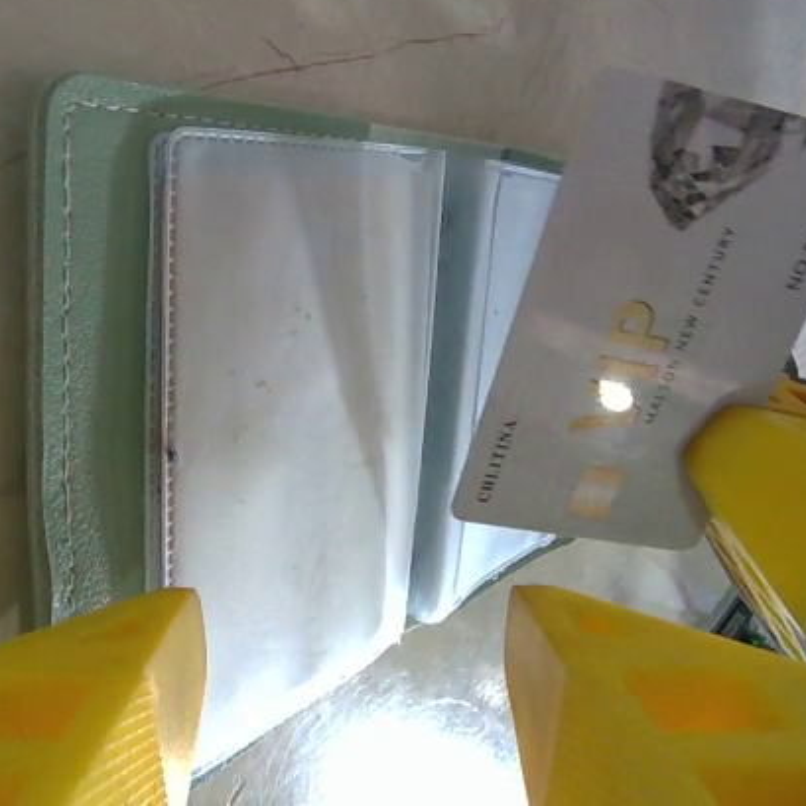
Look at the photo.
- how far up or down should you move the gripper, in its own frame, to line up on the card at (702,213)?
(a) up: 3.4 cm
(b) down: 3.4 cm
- a
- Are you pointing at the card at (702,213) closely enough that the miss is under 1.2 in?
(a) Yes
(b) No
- b
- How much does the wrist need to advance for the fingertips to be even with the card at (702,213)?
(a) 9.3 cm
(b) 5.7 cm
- b
